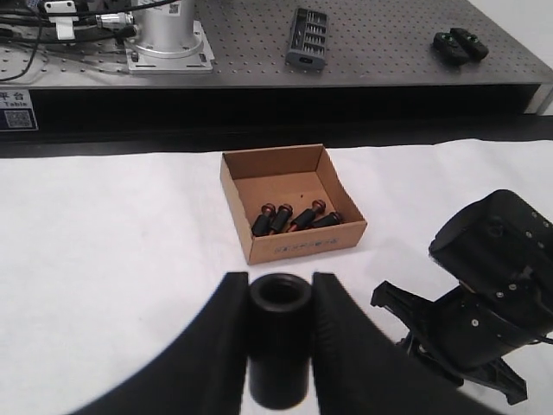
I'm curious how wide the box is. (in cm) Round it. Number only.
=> 16
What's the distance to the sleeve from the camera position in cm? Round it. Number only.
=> 11
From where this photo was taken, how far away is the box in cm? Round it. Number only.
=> 52
